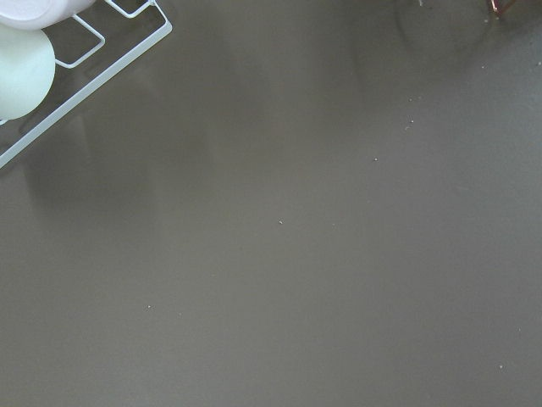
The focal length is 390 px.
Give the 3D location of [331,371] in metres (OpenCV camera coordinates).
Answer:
(0.055, 0.152, 0.362)

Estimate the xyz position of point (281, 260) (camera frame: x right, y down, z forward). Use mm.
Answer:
(9, 50, 363)

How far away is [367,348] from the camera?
0.359m

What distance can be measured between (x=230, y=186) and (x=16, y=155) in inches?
8.28

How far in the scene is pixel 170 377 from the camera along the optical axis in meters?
0.373

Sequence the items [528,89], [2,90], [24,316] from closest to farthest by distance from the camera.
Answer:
[2,90] < [528,89] < [24,316]

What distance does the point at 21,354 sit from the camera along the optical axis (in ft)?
1.255

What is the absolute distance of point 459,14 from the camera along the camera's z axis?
1.134 feet

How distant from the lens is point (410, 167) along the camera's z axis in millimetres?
352

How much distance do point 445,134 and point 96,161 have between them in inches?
12.64

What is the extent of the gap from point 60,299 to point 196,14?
0.978 ft

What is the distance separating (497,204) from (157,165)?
0.309 m

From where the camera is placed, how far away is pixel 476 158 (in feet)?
1.141

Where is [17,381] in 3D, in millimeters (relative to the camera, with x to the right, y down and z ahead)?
(-249, 172, 384)

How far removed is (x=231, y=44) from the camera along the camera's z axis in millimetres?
360

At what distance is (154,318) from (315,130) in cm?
23.1

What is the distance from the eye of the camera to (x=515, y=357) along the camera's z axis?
1.149ft

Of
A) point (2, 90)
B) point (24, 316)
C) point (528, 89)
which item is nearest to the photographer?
point (2, 90)

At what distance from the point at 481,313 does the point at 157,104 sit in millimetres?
350

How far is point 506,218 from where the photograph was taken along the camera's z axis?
34.7 cm

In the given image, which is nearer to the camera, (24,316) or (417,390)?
(417,390)

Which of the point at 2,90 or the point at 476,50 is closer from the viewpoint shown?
the point at 2,90

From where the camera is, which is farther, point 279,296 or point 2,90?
point 279,296
